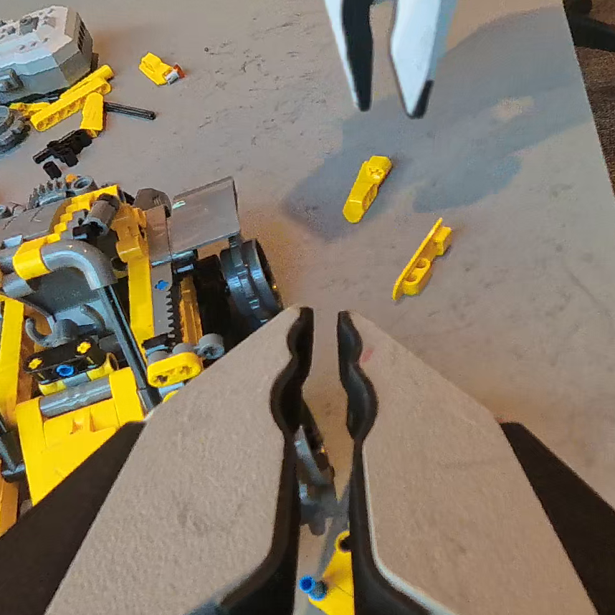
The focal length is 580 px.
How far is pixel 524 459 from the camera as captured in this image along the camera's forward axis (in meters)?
0.084

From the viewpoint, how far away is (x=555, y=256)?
0.779 ft

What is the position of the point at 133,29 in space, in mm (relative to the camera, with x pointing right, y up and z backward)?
(-126, 199, -457)

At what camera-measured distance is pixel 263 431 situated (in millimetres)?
92

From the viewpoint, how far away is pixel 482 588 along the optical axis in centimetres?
6.5

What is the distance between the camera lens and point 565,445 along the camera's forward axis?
0.187 m

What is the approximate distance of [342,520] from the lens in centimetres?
19.0

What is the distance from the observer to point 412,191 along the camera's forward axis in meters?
0.281

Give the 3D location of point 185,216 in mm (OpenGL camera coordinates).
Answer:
(-43, 30, -214)

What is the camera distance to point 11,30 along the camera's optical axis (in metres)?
0.410

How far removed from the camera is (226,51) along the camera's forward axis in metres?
0.405
